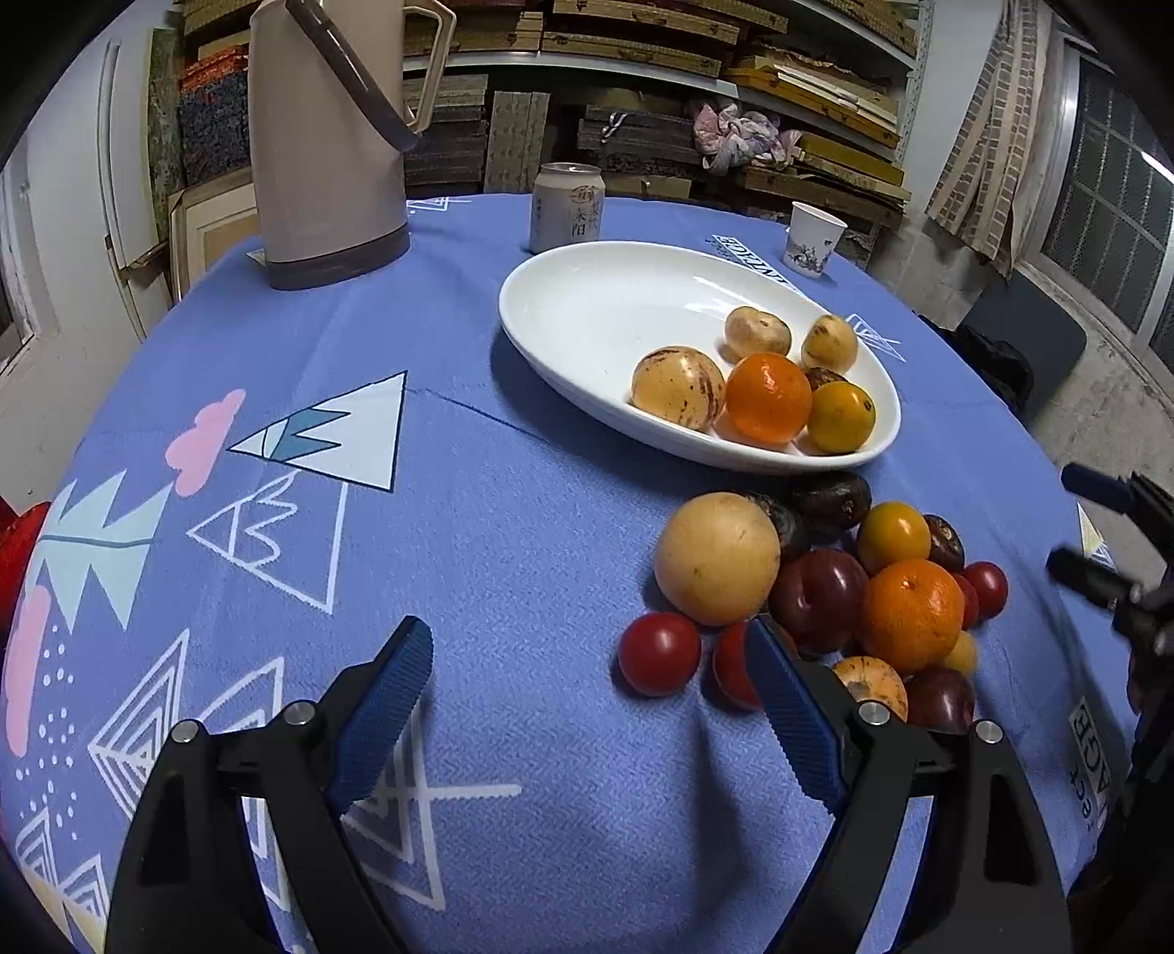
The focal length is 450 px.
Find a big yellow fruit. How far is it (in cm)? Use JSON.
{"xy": [718, 558], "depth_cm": 13.9}
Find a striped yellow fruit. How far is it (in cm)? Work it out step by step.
Pixel: (676, 387)
Edge pixels: (636, 366), (724, 403)
Apparent size = √((724 - 636)² + (403 - 366)²) = 95 px
Actual size ≈ 4.4 cm
Depth = focal length × actual size / apparent size = 450 × 4.4 / 95 = 20.8 cm
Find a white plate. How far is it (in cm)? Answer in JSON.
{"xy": [587, 309], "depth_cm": 28.8}
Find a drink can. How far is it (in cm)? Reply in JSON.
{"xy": [566, 206], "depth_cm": 32.7}
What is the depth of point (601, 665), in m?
0.148
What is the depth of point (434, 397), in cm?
22.8
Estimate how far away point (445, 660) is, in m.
0.141
